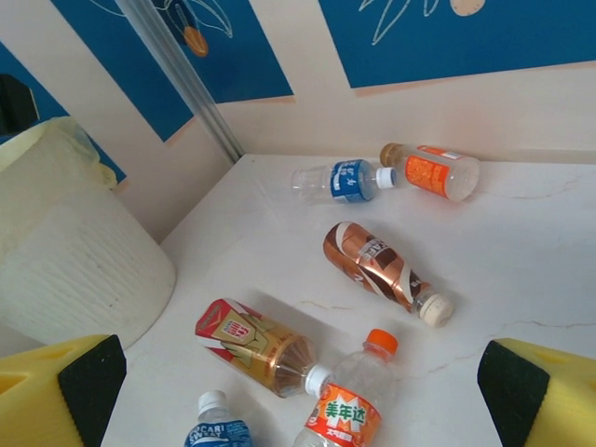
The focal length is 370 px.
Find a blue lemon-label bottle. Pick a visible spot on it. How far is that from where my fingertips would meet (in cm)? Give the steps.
Where the fingertips would meet: at (301, 354), depth ≈ 9.4 cm
Blue lemon-label bottle: at (345, 182), depth ≈ 53.3 cm
Forward = object depth − fingertip depth = 53.3 − 9.4 = 43.9 cm
Right of the fingertips ≈ 7.0 cm
Down from the fingertips ≈ -9.4 cm
Total distance = √(forward² + right² + down²) = √(43.9² + 7.0² + (-9.4)²) = 45.4 cm
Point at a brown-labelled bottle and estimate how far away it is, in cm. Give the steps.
Location: (358, 253)
Edges: (328, 233), (449, 317)
Apparent size = √((449 − 328)² + (317 − 233)²) = 147 px
Actual size ≈ 16.6 cm
Depth = focal length × actual size ÷ apparent size = 370 × 16.6 ÷ 147 = 41.8 cm
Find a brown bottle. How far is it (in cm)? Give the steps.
Location: (257, 345)
Edges: (248, 375), (281, 324)
Apparent size = √((281 − 248)² + (375 − 324)²) = 61 px
Actual size ≈ 6.2 cm
Depth = focal length × actual size ÷ apparent size = 370 × 6.2 ÷ 61 = 37.6 cm
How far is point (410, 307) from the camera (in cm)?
38.0
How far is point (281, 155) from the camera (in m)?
0.788
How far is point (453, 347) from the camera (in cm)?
35.7
